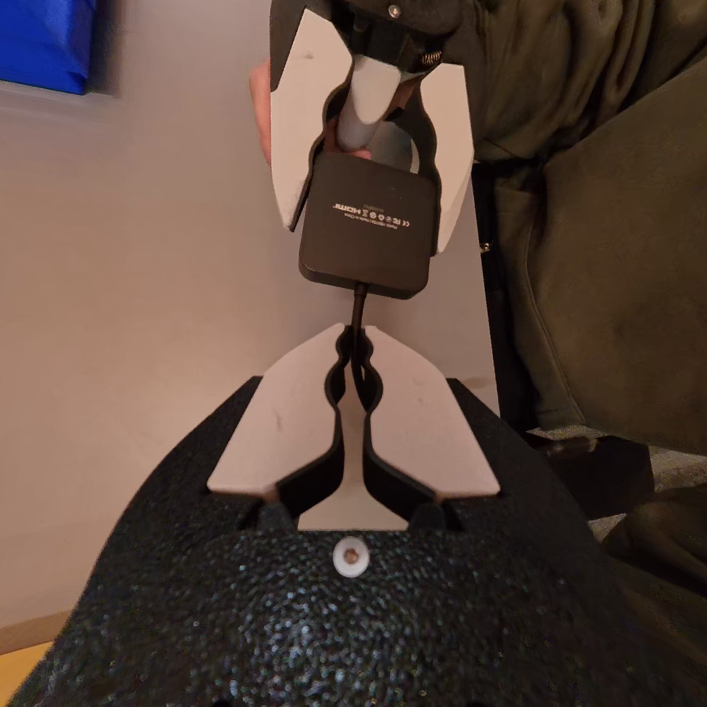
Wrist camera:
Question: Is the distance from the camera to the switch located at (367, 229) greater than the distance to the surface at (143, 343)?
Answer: no

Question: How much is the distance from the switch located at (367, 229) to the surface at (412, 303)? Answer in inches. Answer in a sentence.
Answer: The surface at (412, 303) lies at a distance from the switch located at (367, 229) of about 7.9 in.

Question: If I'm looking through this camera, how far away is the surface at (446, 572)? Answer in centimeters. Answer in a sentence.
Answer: The camera is separated from the surface at (446, 572) by 4.7 cm.

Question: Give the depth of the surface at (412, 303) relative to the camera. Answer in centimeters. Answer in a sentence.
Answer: The range from the camera to the surface at (412, 303) is 32.6 cm.

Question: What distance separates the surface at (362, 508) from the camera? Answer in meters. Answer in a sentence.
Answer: The distance between the lens and the surface at (362, 508) is 0.299 m.

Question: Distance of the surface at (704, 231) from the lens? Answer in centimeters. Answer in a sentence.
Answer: The camera is separated from the surface at (704, 231) by 22.7 cm.

